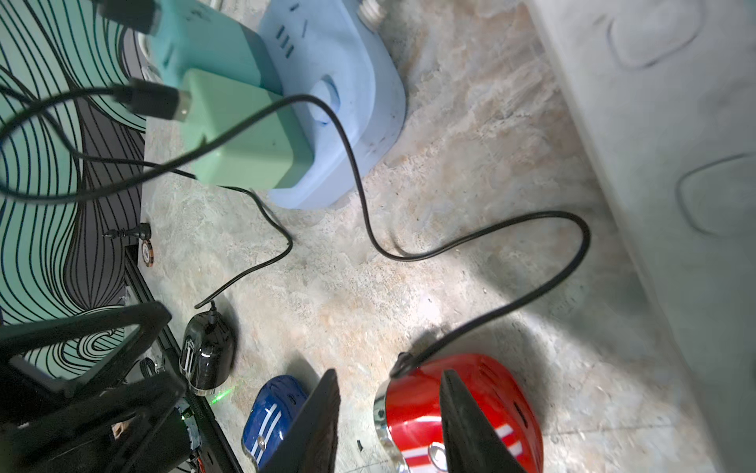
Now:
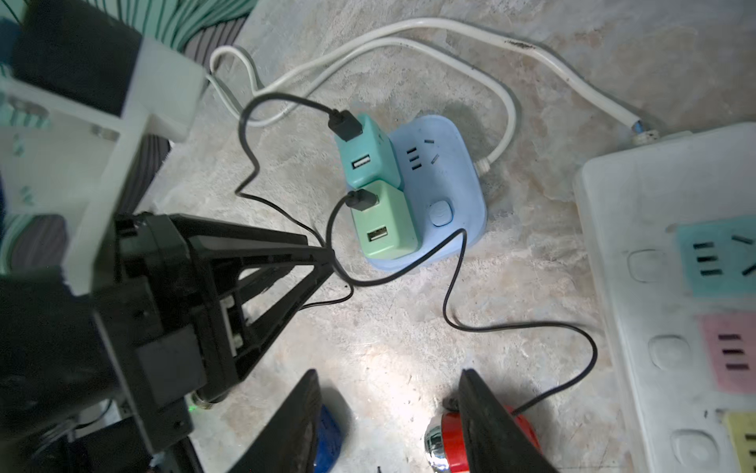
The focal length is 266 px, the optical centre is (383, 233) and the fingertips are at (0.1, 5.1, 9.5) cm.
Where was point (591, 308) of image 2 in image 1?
[582, 172]
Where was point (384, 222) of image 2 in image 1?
[202, 126]
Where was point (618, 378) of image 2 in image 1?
[641, 272]
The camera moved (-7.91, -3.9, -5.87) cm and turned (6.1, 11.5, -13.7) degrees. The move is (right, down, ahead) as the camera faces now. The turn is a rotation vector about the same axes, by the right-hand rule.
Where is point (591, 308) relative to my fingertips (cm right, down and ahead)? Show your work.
In image 1: (582, 172)
Lens distortion: small
With the camera's turn undone = (582, 172) rotated by (-6.1, -11.5, 13.7) degrees = (512, 243)
Disparity in x = 512 - 591 = -79 px
Pixels from centre = 512 - 383 = 129 px
Depth = (focal length · move right - pixels from centre · move ahead) / disparity = (266 · (-7.91) - 129 · (-5.87)) / (-79) = (-2104.06 - (-757.23)) / (-79) = -1346.83 / (-79) = 17.0 cm
Right of the camera ≈ 13.3 cm
Down from the camera ≈ 4.5 cm
Offset = (right, down, depth) - fingertips = (13.3, 4.5, 17.0) - (0.1, 5.1, 9.5) = (13.2, -0.6, 7.5) cm
Between the fingers? no
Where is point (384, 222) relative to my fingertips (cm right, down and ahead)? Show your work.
In image 1: (202, 126)
Lens distortion: small
With the camera's turn undone = (202, 126) rotated by (-6.1, -11.5, 13.7) degrees = (156, 93)
Disparity in x = 156 - 384 = -228 px
Pixels from centre = 156 - 383 = -227 px
Depth = (focal length · move right - pixels from centre · move ahead) / disparity = (266 · (-7.91) - (-227) · (-5.87)) / (-228) = (-2104.06 - 1332.49) / (-228) = -3436.55 / (-228) = 15.1 cm
Right of the camera = (x - centre x) · depth / focal length = (384 - 383) · 15.1 / 266 = 0.1 cm
Down from the camera = (y - centre y) · depth / focal length = (222 - 233) · 15.1 / 266 = -0.6 cm
Offset = (right, down, depth) - fingertips = (0.1, -0.6, 15.1) - (0.1, 5.1, 9.5) = (0.0, -5.7, 5.6) cm
Between the fingers? no
